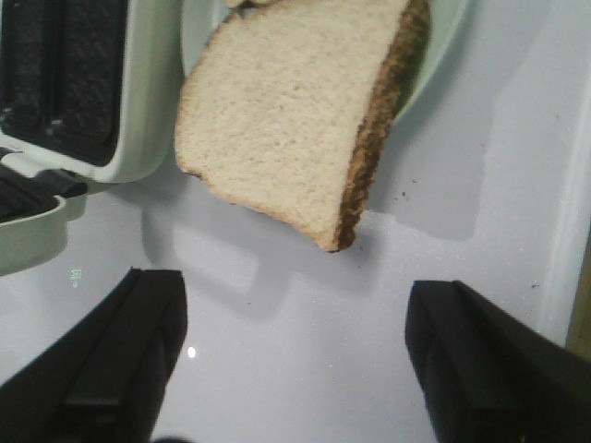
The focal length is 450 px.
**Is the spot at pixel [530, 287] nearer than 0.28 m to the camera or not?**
yes

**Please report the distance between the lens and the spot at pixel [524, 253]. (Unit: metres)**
0.174 m

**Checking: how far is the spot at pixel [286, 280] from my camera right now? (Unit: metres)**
0.260 m

